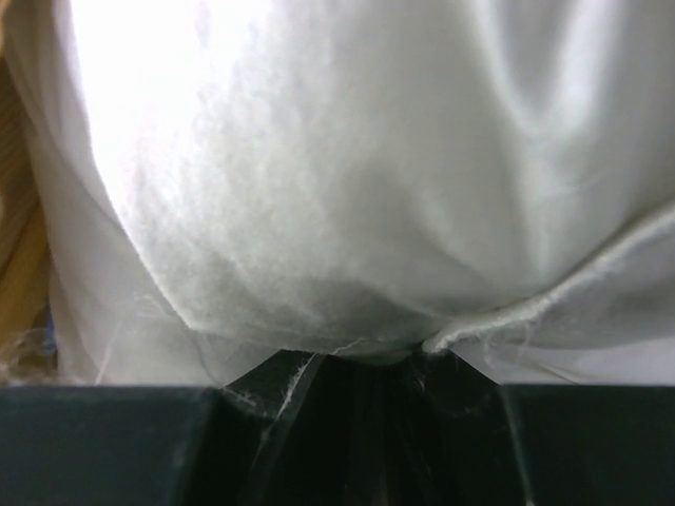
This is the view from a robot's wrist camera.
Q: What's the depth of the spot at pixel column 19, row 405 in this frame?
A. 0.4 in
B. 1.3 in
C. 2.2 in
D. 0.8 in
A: B
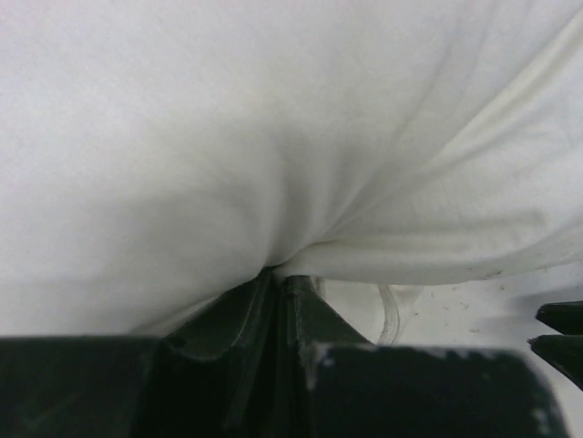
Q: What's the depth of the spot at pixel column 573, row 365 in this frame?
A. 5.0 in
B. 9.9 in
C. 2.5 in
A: B
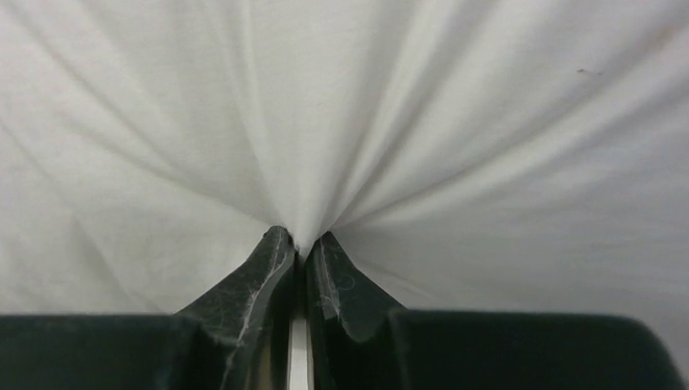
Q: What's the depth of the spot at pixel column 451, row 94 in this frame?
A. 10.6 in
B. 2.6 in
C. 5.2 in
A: C
